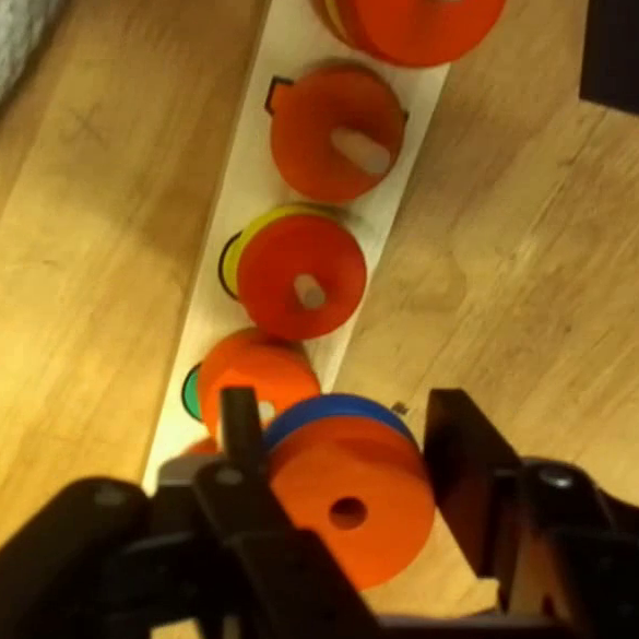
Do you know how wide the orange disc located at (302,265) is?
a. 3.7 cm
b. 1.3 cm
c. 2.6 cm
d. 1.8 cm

a

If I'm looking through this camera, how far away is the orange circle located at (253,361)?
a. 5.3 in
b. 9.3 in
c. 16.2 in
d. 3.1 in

b

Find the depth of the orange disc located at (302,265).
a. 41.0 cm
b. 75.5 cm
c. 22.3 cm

c

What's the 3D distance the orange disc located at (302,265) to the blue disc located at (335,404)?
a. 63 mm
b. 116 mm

a

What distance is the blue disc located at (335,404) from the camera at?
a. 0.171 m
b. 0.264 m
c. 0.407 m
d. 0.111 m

a

